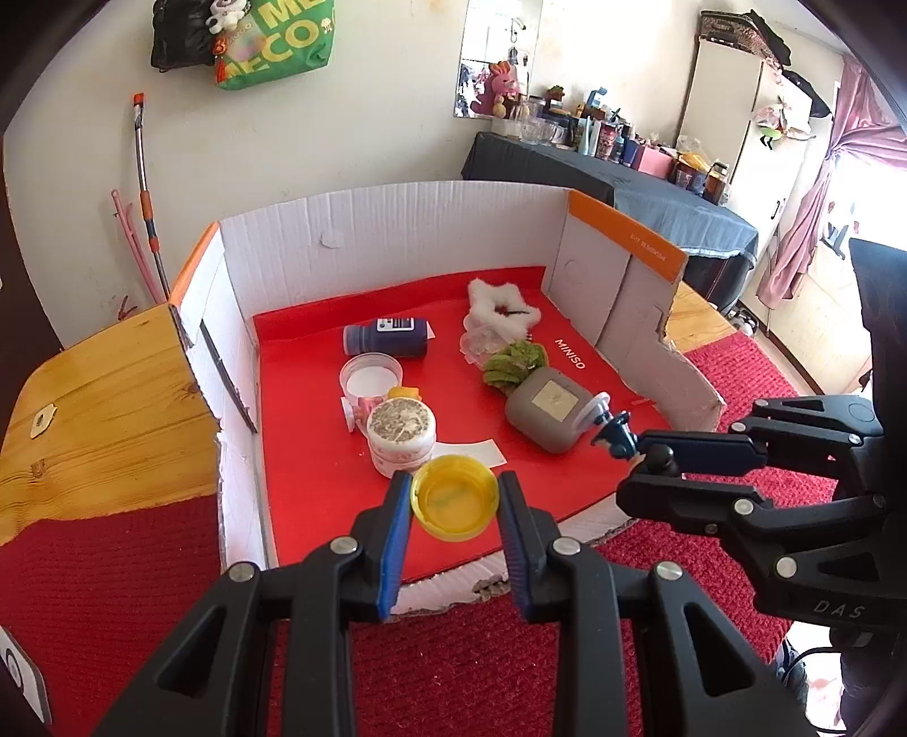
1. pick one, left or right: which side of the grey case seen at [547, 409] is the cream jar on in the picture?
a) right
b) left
b)
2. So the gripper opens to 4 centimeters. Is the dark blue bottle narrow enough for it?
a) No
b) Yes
b)
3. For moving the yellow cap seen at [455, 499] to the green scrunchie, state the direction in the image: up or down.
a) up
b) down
a)
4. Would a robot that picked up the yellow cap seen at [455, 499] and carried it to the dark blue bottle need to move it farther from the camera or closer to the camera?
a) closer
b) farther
b)
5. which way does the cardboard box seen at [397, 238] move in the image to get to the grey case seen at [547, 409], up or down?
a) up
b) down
b)
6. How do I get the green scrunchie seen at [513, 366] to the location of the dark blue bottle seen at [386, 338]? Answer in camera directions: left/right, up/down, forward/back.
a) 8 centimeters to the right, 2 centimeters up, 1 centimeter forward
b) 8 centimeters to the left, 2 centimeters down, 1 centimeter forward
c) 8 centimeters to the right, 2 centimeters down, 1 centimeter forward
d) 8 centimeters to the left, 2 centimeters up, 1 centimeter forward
d)
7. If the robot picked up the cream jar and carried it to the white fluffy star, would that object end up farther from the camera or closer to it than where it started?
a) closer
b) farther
b)
